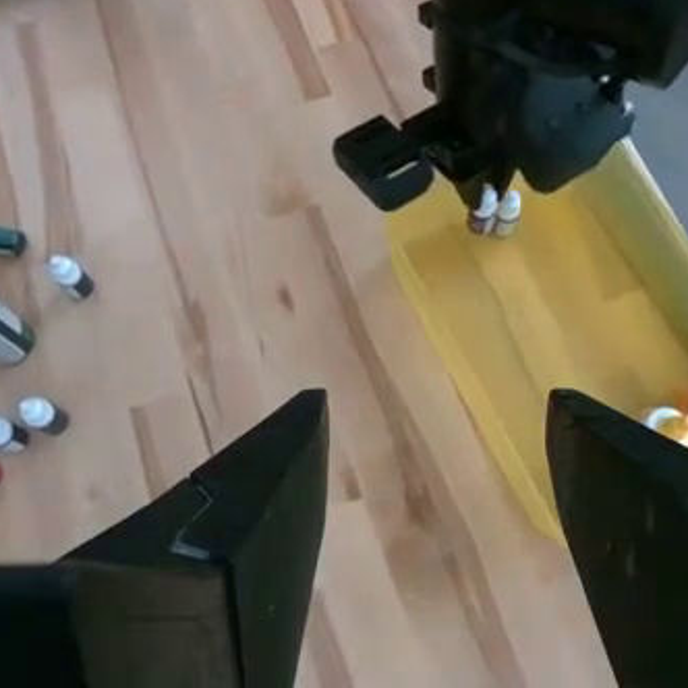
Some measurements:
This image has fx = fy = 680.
Input: How far to go forward till I'm level with the white cap located at (x=34, y=407) in mm? No need to be exact. Reply in plain English.
Output: The approach-axis offset between the TCP and the white cap located at (x=34, y=407) is 281 mm.
Input: Relative to the gripper, how far over to the left or right is the white cap located at (x=34, y=407) in mm? No need to be exact. Reply in plain English.
Output: The horizontal offset in the image from the tool tip to the white cap located at (x=34, y=407) is 235 mm left.
Input: left or right of the jaws: the translucent yellow tray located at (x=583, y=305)
Reply in plain English.
Output: The translucent yellow tray is positioned to the gripper's right.
Input: How far ahead of your fingertips is the translucent yellow tray, counting only the way the gripper faces in mm? No need to be exact. Reply in plain English.
Output: The forward offset of the translucent yellow tray from the gripper's fingertips along the gripper's pointing direction is 387 mm.
